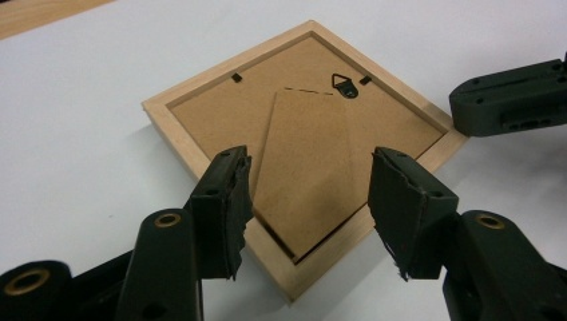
In terms of distance to the camera, between the fold-out easel stand @ <308, 175> and pixel <377, 217> the larger belongs to the fold-out easel stand @ <308, 175>.
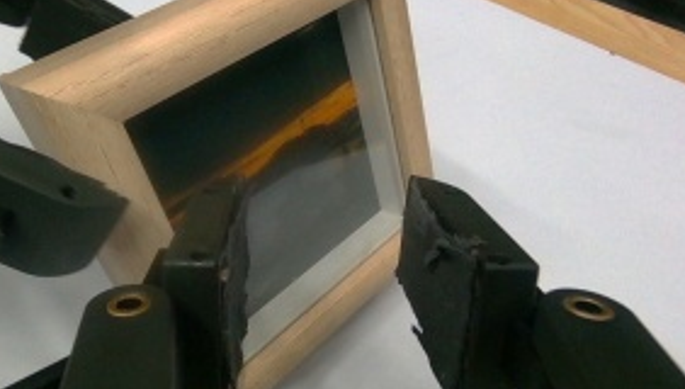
In terms of distance to the camera, between pixel <227, 365> and pixel <404, 154> the larger belongs to pixel <404, 154>.
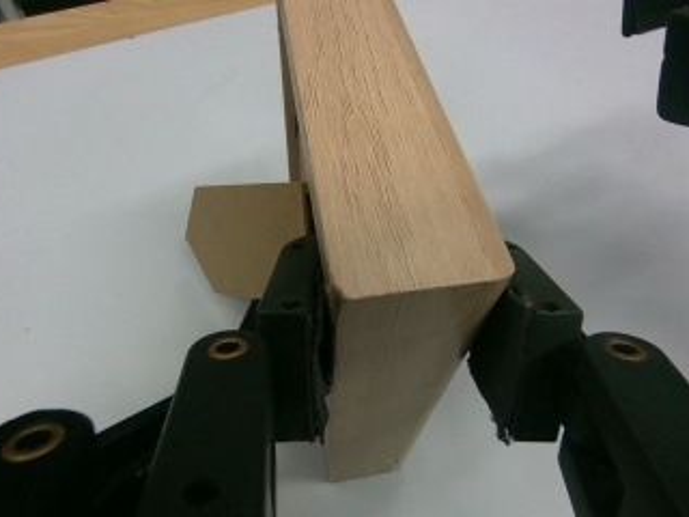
In terms of distance to the camera, between pixel <634, 179> and pixel <151, 233> the larger belongs to pixel <634, 179>.
